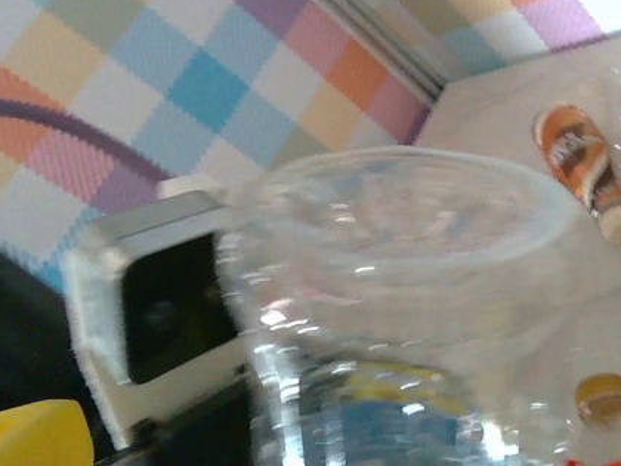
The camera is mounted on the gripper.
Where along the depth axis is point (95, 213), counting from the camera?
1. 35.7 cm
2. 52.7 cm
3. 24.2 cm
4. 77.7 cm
4

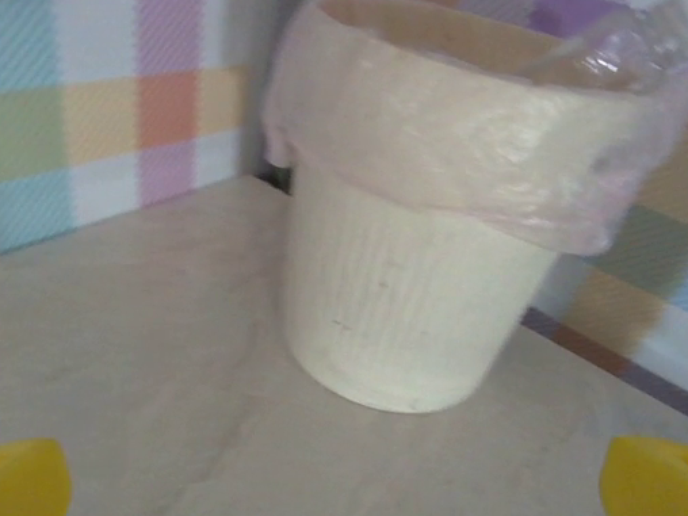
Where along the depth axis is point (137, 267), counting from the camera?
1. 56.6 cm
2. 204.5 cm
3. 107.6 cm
1

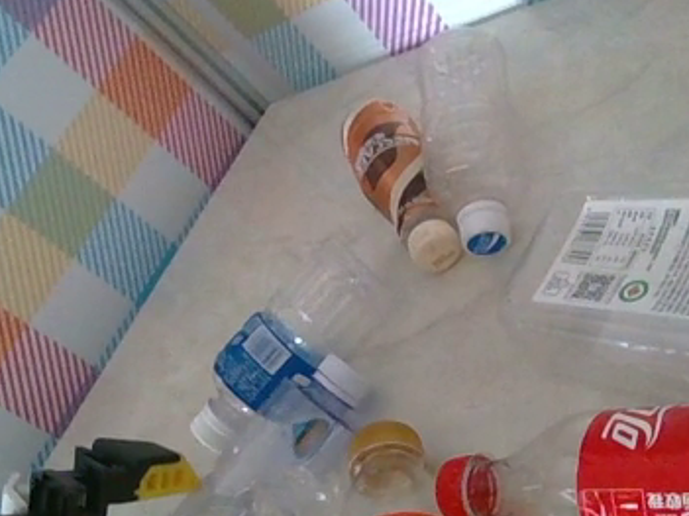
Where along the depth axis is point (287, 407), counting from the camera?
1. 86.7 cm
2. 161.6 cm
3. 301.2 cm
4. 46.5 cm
4

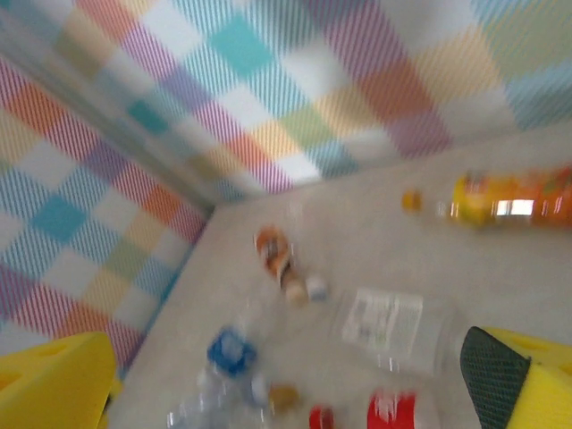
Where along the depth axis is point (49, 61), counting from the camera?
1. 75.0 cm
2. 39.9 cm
1

